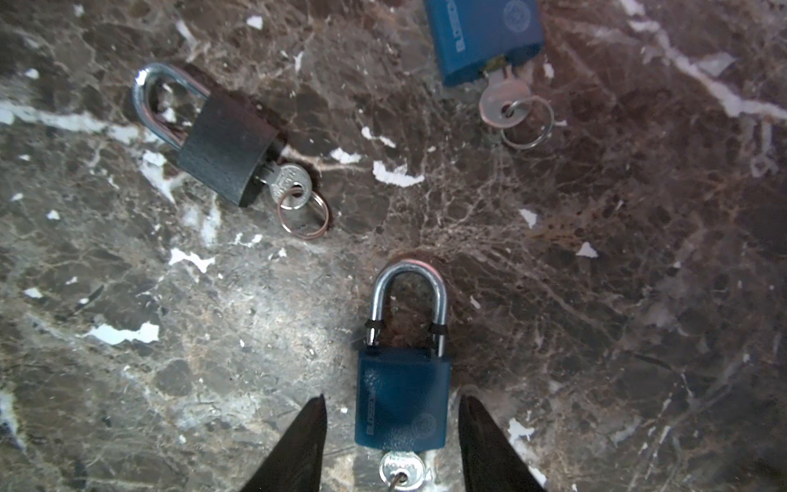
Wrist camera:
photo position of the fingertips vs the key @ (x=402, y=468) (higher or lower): higher
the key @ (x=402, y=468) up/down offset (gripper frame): down by 4.4 cm
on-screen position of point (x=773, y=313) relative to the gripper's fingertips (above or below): above
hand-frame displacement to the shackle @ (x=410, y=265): right by 1.0 cm / up by 3.3 cm / forward by 3.8 cm
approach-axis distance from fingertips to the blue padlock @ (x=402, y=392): 1.2 cm
